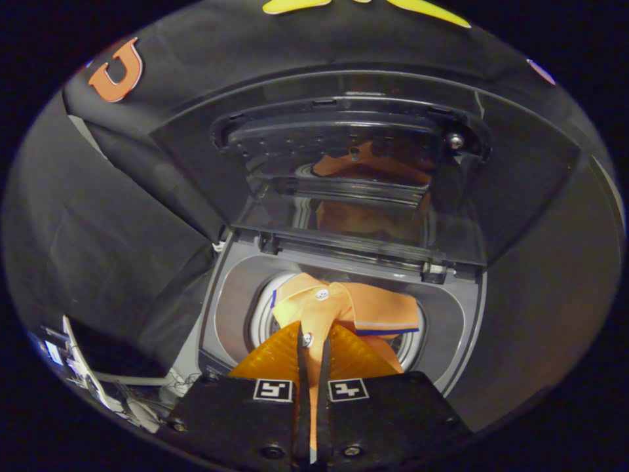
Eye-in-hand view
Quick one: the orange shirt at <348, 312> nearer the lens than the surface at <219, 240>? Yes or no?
Yes
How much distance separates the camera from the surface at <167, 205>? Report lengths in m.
0.764 m
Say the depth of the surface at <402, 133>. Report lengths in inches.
4.1 in
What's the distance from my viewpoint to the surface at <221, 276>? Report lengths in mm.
274 mm
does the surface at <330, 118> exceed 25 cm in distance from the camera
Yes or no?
No
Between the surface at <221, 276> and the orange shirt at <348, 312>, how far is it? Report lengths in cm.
20.6 cm
